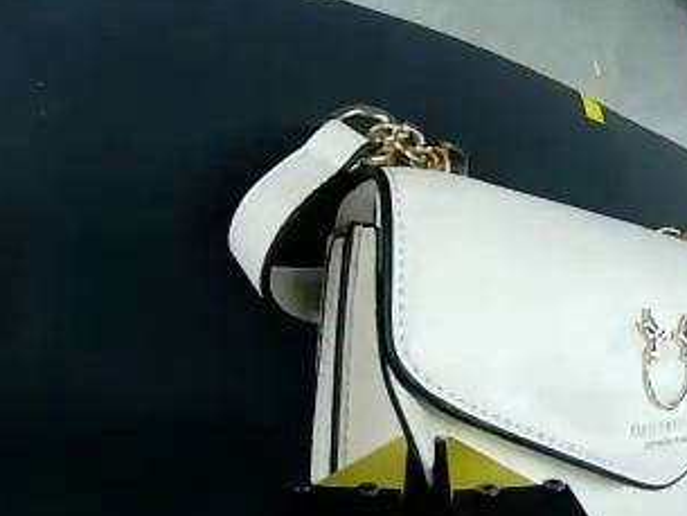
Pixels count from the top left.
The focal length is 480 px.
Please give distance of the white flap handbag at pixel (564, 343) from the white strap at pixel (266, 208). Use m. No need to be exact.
approx. 0.09 metres
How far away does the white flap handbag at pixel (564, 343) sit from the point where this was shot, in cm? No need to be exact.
approx. 12 centimetres
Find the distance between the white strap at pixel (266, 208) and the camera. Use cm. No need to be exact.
approx. 12 centimetres
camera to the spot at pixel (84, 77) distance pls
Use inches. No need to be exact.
approx. 6 inches
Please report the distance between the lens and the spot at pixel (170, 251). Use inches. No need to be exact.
approx. 5 inches
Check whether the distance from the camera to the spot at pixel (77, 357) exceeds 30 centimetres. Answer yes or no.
no
